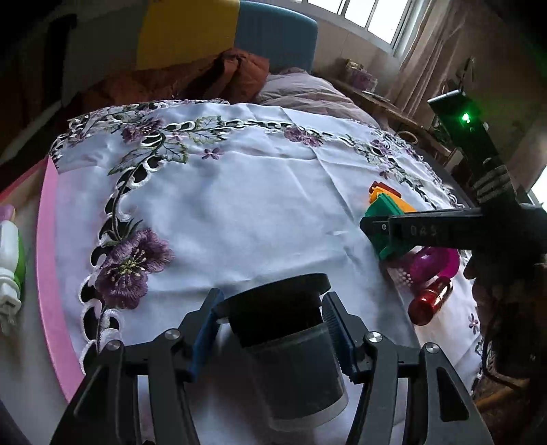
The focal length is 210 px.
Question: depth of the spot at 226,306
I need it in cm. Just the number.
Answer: 9.2

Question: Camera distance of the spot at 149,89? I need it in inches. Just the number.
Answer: 15.6

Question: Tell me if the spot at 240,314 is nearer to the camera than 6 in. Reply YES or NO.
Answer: YES.

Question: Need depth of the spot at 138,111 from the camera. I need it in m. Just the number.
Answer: 0.241

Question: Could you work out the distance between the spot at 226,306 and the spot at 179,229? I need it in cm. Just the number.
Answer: 7.4

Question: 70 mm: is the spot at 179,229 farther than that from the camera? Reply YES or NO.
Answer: YES.

